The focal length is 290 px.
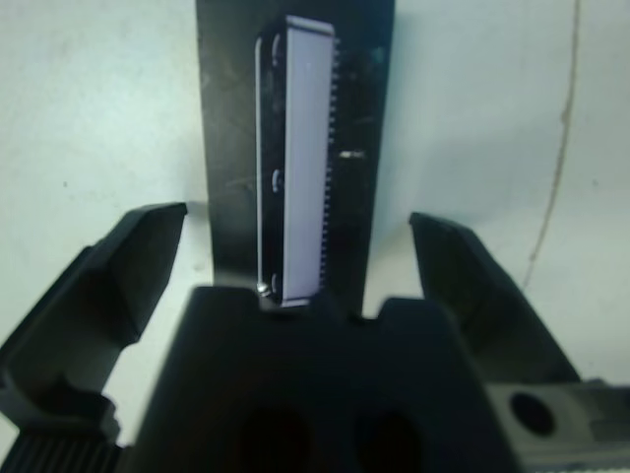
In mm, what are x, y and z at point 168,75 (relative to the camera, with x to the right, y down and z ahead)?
(-47, -59, 105)

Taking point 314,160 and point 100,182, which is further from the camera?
point 100,182

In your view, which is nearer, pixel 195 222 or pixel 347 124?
pixel 347 124

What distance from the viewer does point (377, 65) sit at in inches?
3.37

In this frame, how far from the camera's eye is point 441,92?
0.10 metres

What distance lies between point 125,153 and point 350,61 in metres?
0.09

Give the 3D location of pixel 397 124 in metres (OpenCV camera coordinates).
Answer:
(0.037, -0.042, 0.109)

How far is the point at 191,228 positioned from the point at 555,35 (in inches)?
6.05

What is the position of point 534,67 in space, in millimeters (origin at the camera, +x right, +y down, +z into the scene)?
(85, -61, 102)

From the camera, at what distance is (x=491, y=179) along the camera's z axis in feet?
0.38

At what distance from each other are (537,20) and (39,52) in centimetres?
17.9

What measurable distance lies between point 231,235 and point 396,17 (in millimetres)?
93

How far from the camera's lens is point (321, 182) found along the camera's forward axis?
0.09 metres

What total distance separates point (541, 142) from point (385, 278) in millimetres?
79

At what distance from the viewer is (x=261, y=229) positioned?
9.9 centimetres

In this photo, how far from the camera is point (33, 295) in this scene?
13.4cm

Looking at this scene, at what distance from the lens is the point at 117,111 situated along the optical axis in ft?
0.36

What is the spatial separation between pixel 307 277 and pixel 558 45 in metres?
0.12

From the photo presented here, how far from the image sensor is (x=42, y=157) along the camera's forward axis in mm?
115

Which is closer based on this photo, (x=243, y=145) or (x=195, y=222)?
(x=243, y=145)

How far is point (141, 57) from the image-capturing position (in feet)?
0.34
